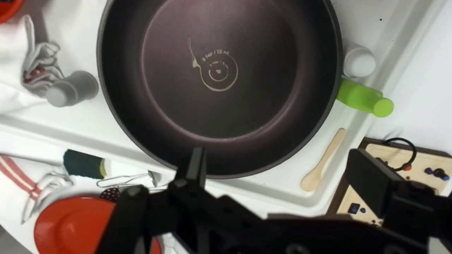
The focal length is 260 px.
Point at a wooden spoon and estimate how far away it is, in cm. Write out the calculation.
Position in the image: (322, 163)
Edge pixels: (304, 191), (345, 132)
Size in the image = √((345 - 304)² + (191 - 132)²) = 72 px
True size ≈ 12.6 cm
Depth = focal length × true size / size in the image = 260 × 12.6 / 72 = 45.5 cm
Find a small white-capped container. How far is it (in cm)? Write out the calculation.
Position in the image: (360, 64)
Edge pixels: (358, 78), (362, 46)
Size in the image = √((362 - 358)² + (78 - 46)²) = 32 px
True size ≈ 3.8 cm
Depth = focal length × true size / size in the image = 260 × 3.8 / 32 = 30.9 cm
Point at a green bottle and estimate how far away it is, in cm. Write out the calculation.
Position in the image: (362, 98)
Edge pixels: (361, 111), (370, 87)
Size in the image = √((370 - 361)² + (111 - 87)²) = 26 px
True size ≈ 2.8 cm
Depth = focal length × true size / size in the image = 260 × 2.8 / 26 = 28.0 cm
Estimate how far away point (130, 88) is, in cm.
38.2
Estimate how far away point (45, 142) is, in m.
0.452
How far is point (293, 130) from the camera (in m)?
0.387
